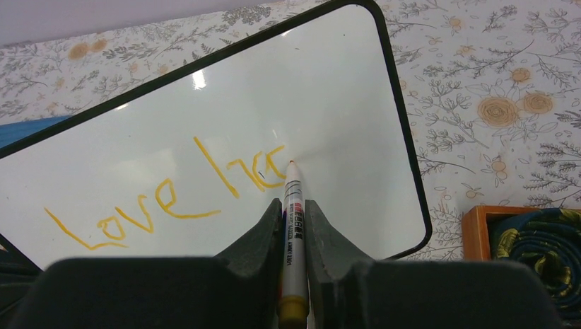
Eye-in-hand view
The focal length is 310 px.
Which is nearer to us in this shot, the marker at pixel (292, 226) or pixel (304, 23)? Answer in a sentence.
For the marker at pixel (292, 226) versus pixel (304, 23), closer to the camera is the marker at pixel (292, 226).
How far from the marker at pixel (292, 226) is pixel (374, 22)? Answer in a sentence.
distance from pixel (374, 22) to the marker at pixel (292, 226) is roughly 13.1 centimetres
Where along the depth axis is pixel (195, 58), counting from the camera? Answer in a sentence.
The distance from the camera to pixel (195, 58) comes out to 46.6 centimetres.
